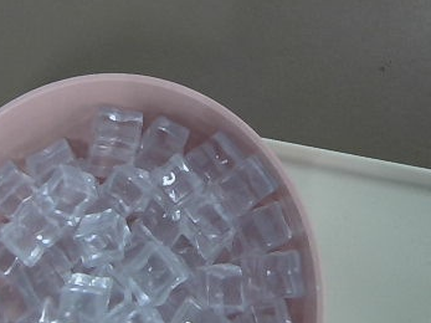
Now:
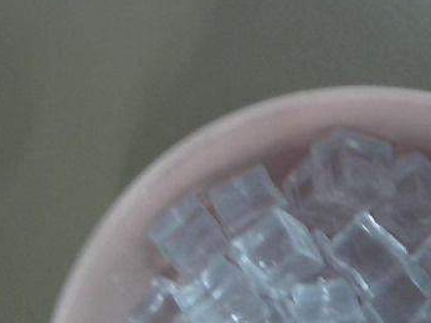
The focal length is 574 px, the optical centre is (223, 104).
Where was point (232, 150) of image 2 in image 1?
[28, 126]
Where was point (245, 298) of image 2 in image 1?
[49, 227]
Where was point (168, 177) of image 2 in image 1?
out of view
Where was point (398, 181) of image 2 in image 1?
[148, 136]
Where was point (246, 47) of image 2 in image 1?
[84, 58]
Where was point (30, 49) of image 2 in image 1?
out of view
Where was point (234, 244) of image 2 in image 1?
[40, 191]
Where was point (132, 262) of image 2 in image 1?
out of view
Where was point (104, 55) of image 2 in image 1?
out of view
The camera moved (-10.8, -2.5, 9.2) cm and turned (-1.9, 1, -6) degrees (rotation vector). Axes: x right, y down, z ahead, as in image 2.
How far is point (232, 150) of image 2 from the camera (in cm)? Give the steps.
In image 1: (28, 126)
Lens distortion: small
Corrected for the turn = (28, 126) rotated by (1.9, -1, 6) degrees = (17, 86)
Shift in x = 17 - 232 = -215 px
Pixels from centre = 17 - 223 = -206 px
Depth = (focal length * move right - pixels from centre * move ahead) / shift = (574 * (-10.8) - (-206) * 9.2) / (-215) = (-6199.2 - (-1895.2)) / (-215) = -4304 / (-215) = 20.0 cm
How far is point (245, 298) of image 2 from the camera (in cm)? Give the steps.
In image 1: (49, 227)
Lens distortion: small
Corrected for the turn = (49, 227) rotated by (1.9, -1, 6) degrees = (28, 189)
Shift in x = 28 - 245 = -217 px
Pixels from centre = 28 - 223 = -195 px
Depth = (focal length * move right - pixels from centre * move ahead) / shift = (574 * (-10.8) - (-195) * 9.2) / (-217) = (-6199.2 - (-1794)) / (-217) = -4405.2 / (-217) = 20.3 cm
